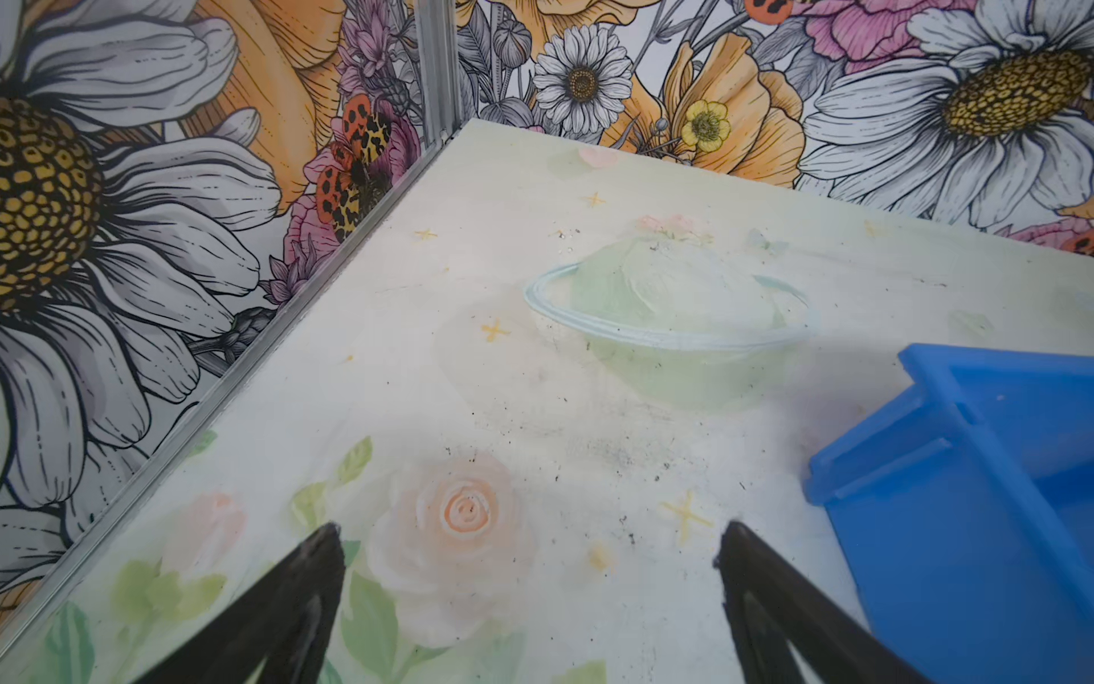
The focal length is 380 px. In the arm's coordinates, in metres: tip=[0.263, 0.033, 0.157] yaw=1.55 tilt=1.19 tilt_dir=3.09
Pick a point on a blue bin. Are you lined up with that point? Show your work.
Blue bin: pixel (955, 488)
Where the gripper would land if lowered straight down: (511, 626)
Gap right in the picture ≈ 0.197 m
Gap up in the picture ≈ 0.039 m
Picture right, in the arm's axes = (cos(yaw), sin(yaw)) = (cos(1.55), sin(1.55)) = (0.021, 1.000)
Picture up, in the arm's axes = (-sin(yaw), cos(yaw)) = (-1.000, 0.021)
Move = gap right · picture right + gap up · picture up = 0.197 · (0.021, 1.000) + 0.039 · (-1.000, 0.021) = (-0.035, 0.198) m
New position = tip + move = (0.263, 0.033) + (-0.035, 0.198) = (0.228, 0.231) m
Length of the move = √((-0.035)² + 0.198²) = 0.201 m
Lined up (within 0.02 m)? 0.201 ≥ 0.02, so no
